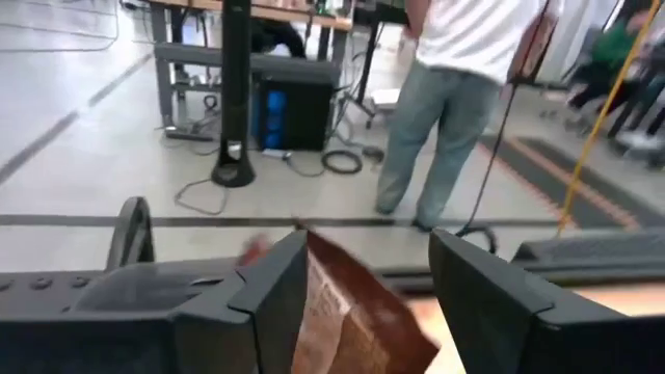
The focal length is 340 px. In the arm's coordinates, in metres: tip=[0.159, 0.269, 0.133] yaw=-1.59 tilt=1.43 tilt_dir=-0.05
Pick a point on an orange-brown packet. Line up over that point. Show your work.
Orange-brown packet: pixel (348, 311)
Spot straight below the gripper: (348, 308)
Offset right in the image ≈ 0.001 m
Offset up in the image ≈ 0.001 m
Image right, in the arm's axes = (cos(yaw), sin(yaw)) = (cos(-1.59), sin(-1.59)) = (-0.019, -1.000)
Image up, in the arm's axes = (-sin(yaw), cos(yaw)) = (1.000, -0.019)
Move = offset right × image right + offset up × image up = 0.001 × (-0.019, -1.000) + 0.001 × (1.000, -0.019) = (0.001, -0.001) m
Target = tip + move = (0.159, 0.269) + (0.001, -0.001) = (0.160, 0.268) m
Distance to move = √(0.001² + (-0.001)²) = 0.001 m
Lined up before the move (within 0.02 m)? 0.001 < 0.02, so yes
